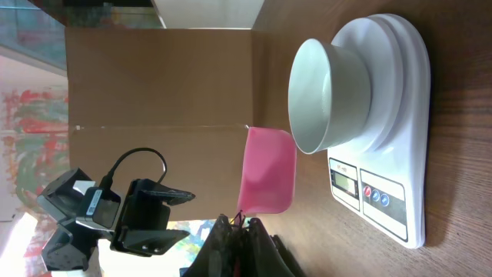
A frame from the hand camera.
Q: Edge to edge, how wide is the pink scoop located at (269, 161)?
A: 23 millimeters wide.
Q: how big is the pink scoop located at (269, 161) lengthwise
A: I make the pink scoop located at (269, 161) about 38 millimeters.
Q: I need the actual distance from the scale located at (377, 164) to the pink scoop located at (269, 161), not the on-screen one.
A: Just about 189 millimeters.
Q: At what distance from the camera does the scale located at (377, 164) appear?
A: That's 251 millimeters.
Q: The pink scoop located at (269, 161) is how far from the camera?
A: About 110 millimeters.
